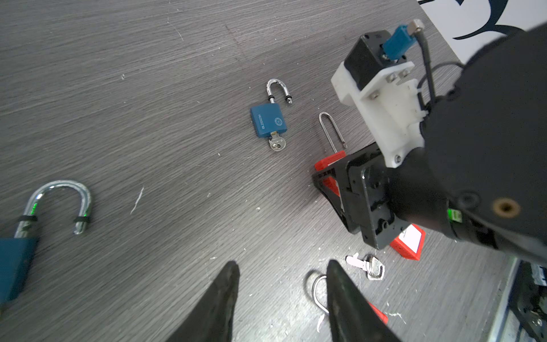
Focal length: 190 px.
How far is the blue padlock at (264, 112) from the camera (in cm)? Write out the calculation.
True size ~ 3.9 cm
Edges: (250, 111), (282, 115)
Size in pixels = sqrt((282 - 250)**2 + (115 - 111)**2) = 32 px
Depth = focal length * true size / size in pixels = 190 * 3.9 / 32 = 23.2 cm
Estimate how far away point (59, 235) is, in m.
0.155
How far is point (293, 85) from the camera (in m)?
0.274
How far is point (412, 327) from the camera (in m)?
0.232
